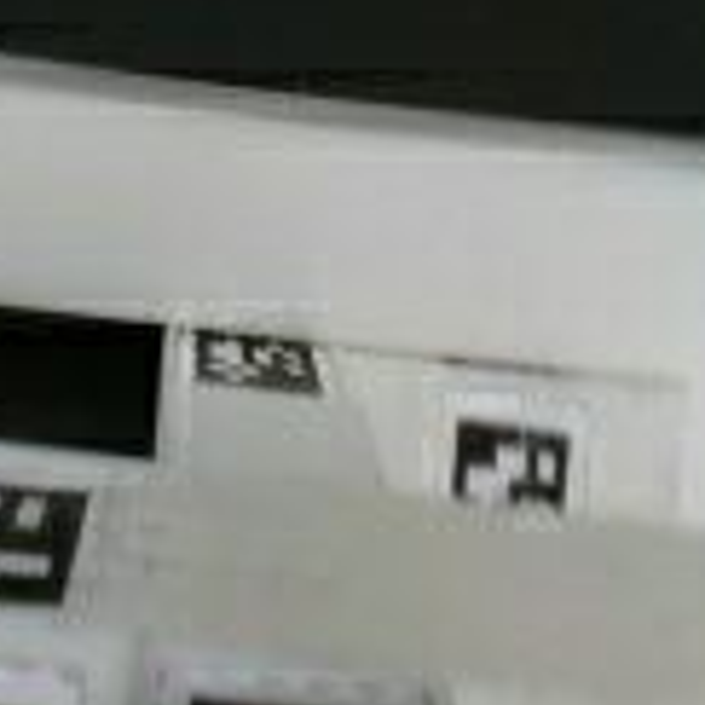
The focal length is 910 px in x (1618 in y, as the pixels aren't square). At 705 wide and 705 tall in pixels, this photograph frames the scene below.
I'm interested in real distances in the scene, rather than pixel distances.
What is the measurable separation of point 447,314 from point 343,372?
0.02m

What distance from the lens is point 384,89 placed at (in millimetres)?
179

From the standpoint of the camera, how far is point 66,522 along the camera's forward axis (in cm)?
9.8

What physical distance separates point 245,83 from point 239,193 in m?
0.03

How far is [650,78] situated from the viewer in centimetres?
18.7

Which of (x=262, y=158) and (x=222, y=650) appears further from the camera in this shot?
(x=262, y=158)

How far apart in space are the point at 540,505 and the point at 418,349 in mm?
28

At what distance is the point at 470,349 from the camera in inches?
6.39

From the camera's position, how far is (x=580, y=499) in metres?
0.17

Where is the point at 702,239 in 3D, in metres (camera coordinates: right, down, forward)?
(0.059, -0.011, 0.165)

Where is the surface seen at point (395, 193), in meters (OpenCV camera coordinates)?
(0.007, -0.015, 0.157)

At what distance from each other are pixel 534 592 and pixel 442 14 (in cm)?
9.1

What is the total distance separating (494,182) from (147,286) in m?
0.06

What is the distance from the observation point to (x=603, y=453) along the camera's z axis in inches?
6.65

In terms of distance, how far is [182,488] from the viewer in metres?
0.11

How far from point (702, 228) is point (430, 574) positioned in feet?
0.28

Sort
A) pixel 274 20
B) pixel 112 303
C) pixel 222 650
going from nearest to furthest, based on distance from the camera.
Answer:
1. pixel 222 650
2. pixel 112 303
3. pixel 274 20

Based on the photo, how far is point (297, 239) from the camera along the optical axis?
0.508 ft

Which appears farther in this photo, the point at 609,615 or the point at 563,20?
the point at 563,20

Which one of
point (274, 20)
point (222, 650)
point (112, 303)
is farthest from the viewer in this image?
point (274, 20)

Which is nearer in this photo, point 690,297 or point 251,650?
point 251,650

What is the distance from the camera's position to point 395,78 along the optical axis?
17.9 centimetres

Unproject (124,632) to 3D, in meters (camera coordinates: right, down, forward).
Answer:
(-0.022, 0.015, 0.085)
